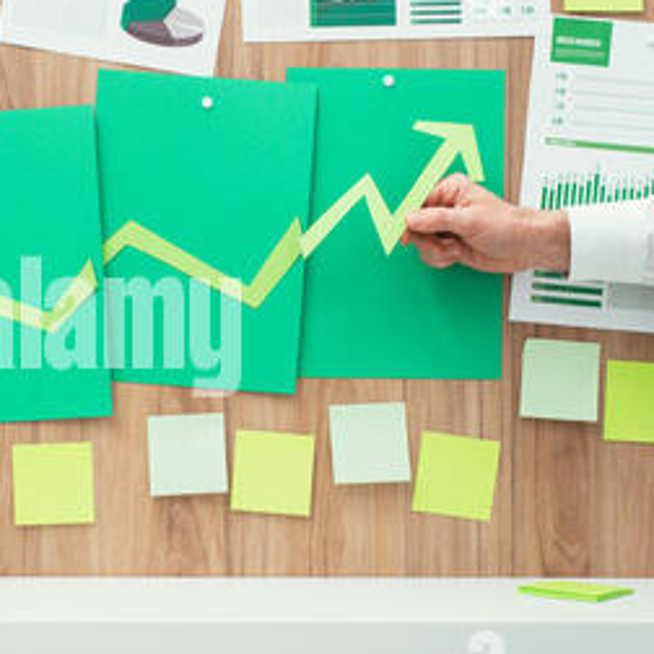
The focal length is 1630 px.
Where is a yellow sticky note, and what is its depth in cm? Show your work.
Location: (273, 473)
Endpoints: (260, 512), (286, 434)
Apparent size = √((286 - 260)² + (512 - 434)²) = 82 px
Real size ≈ 7.8 cm
Depth = focal length × real size / apparent size = 1630 × 7.8 / 82 = 155.0 cm
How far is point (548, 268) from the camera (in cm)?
150.9
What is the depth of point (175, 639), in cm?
133.7
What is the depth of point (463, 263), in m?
1.534
